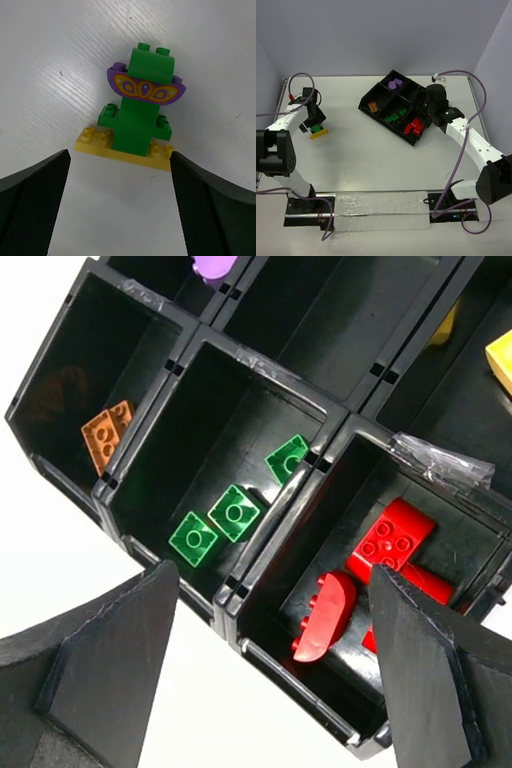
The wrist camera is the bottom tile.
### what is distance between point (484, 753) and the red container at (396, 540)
24.0 centimetres

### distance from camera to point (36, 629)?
9.3 centimetres

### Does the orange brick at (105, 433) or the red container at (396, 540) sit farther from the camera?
The orange brick

